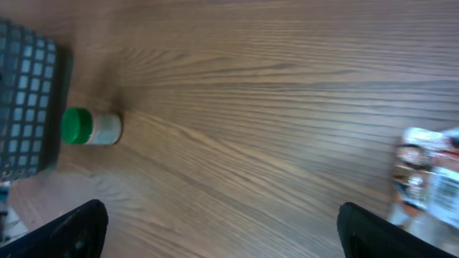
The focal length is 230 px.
> From the gripper, is the jar toward the left or right edge of the image?
left
> Need to move the gripper away from the green cap @ [77, 119] — which way sideways should it go?
right
